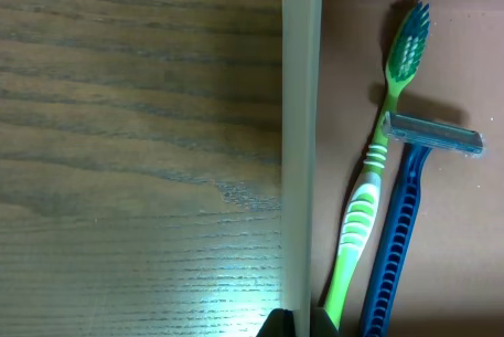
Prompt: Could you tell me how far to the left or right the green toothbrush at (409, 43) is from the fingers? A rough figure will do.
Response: 5 centimeters right

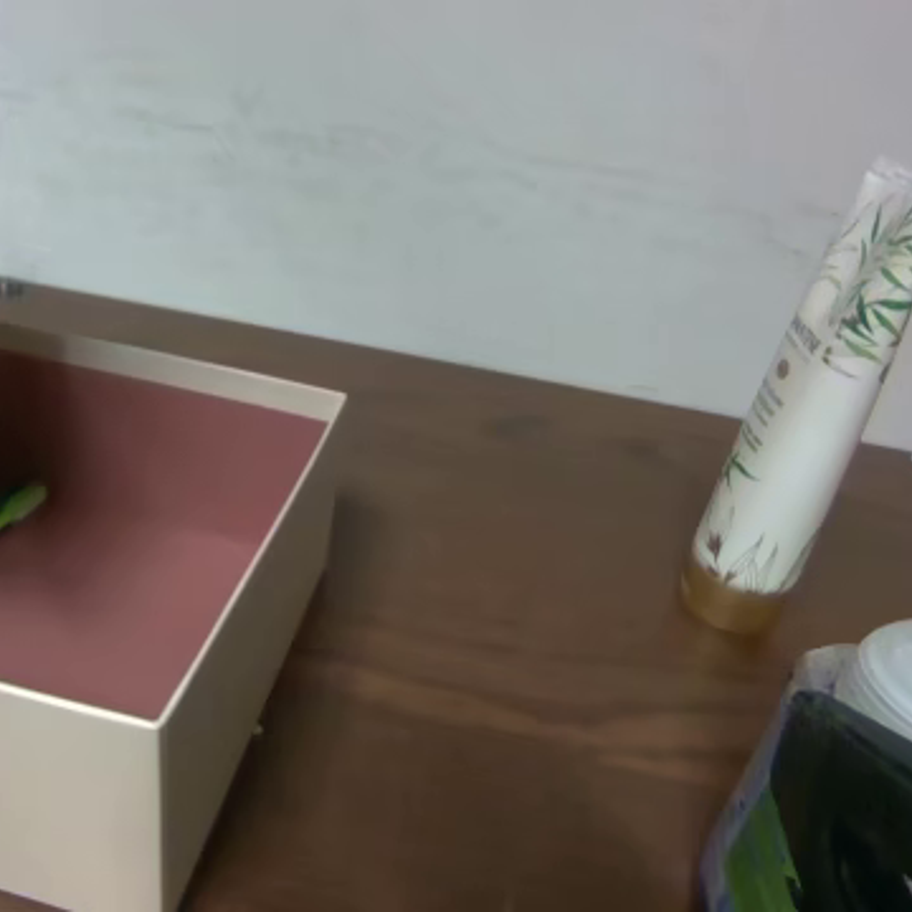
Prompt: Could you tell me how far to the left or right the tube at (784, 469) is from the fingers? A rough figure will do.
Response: 17 centimeters right

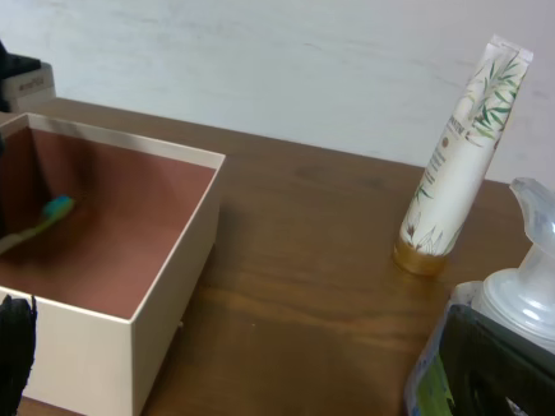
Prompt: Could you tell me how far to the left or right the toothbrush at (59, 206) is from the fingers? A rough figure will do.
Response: 17 centimeters left

